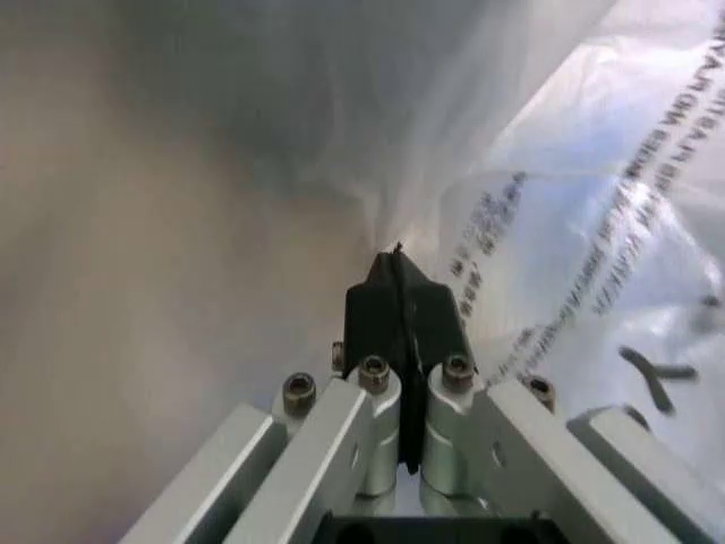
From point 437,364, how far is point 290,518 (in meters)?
0.054

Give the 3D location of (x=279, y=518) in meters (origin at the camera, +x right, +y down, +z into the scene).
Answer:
(-0.013, 0.029, 0.058)

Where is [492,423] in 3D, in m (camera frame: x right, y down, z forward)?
(0.028, 0.023, 0.078)

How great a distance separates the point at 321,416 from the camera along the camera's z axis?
77mm

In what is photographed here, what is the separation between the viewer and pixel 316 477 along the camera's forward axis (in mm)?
64

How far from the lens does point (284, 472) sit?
65mm

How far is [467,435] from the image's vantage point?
8.9 centimetres

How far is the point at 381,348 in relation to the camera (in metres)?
0.105

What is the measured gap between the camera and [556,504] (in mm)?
62

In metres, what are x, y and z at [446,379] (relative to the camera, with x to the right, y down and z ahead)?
(0.022, 0.019, 0.093)

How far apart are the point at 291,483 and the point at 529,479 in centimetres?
4.3

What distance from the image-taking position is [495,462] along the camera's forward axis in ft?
0.255

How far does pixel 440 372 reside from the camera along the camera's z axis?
0.098 m

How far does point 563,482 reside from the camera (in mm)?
60
